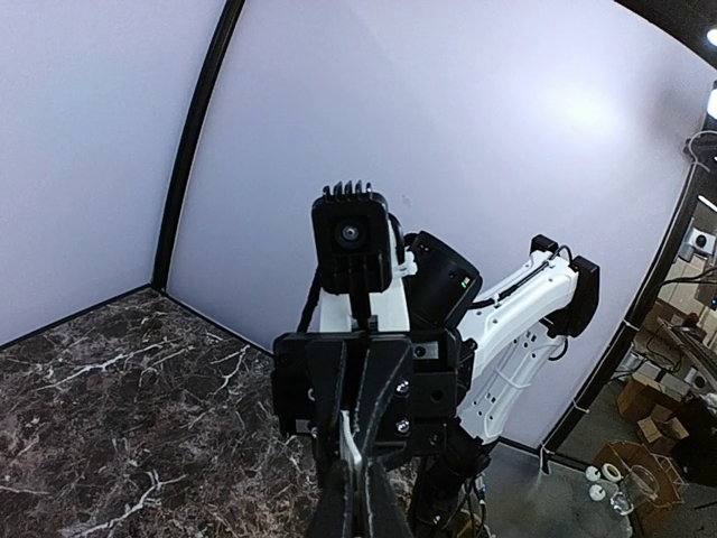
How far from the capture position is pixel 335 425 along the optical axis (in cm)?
13.3

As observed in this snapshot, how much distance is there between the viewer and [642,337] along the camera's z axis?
2.078 ft

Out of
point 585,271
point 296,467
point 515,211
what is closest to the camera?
point 585,271

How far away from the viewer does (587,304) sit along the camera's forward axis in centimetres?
41.0

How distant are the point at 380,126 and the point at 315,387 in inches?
24.49

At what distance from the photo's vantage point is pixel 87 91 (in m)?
0.49

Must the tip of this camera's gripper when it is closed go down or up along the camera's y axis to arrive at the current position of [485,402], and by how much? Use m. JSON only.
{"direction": "down", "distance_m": 0.134}

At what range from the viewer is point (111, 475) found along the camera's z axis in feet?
1.27

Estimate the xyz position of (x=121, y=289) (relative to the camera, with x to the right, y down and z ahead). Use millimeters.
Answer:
(-534, 45, 794)

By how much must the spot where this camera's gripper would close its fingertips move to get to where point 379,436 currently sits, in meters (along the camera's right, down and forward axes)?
(0.012, 0.025, 0.080)

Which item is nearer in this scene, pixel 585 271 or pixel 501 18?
pixel 585 271

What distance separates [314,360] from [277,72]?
71.4 cm

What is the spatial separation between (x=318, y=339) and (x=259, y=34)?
2.508 ft

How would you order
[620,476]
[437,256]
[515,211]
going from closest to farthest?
[437,256], [515,211], [620,476]

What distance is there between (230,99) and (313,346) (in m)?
0.75

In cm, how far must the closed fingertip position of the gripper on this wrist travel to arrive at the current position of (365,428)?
3.9

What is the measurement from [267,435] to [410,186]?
0.51 m

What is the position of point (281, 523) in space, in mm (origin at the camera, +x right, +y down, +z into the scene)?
(-90, 337, 431)

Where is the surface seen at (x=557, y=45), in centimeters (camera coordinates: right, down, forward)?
(38.0, -41.1, 54.8)

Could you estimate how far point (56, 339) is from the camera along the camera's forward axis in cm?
55.4

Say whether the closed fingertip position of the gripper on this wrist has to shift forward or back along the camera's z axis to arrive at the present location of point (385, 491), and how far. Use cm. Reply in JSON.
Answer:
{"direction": "back", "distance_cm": 1.9}

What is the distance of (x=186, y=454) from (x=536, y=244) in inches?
21.68

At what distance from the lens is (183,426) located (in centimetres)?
52.4

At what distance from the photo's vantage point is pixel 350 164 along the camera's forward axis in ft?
2.36

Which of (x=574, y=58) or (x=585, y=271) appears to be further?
(x=574, y=58)

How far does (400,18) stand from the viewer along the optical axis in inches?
24.34

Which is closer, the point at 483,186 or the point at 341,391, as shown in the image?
the point at 341,391
